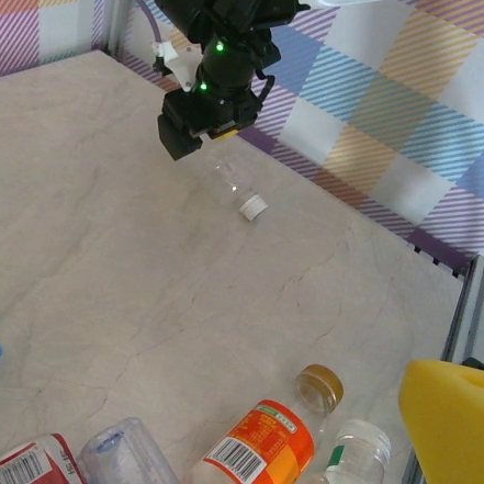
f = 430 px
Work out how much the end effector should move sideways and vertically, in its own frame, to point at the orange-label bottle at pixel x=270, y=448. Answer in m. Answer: Right 0.064 meters, down 0.206 meters.
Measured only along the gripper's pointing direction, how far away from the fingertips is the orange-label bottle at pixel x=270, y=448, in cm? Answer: 13.5 centimeters.
